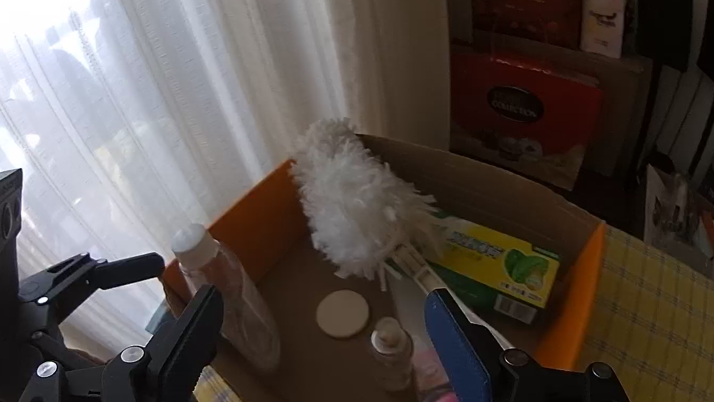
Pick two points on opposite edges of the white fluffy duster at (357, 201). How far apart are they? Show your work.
Physical span ≈ 8.3 cm
Edge pixels: (315, 248), (389, 166)
Span in the image = √((389 − 315)² + (248 − 166)²) = 110 px
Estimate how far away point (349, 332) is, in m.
0.270
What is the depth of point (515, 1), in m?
0.444
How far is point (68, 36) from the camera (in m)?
0.248
